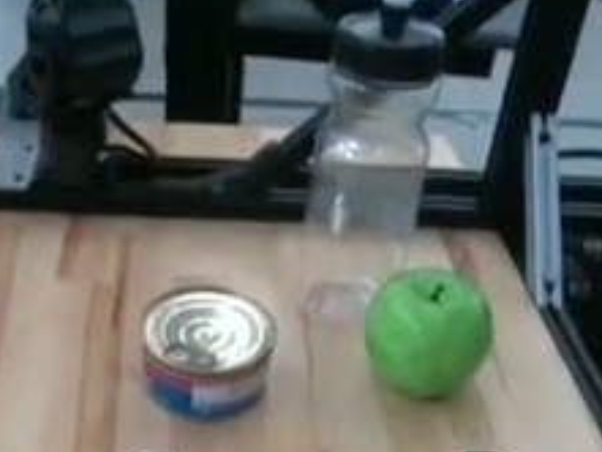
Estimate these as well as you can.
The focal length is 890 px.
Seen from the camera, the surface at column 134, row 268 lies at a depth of 26.2 in.
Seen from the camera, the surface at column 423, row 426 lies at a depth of 21.7 in.
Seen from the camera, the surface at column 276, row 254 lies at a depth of 27.7 in.
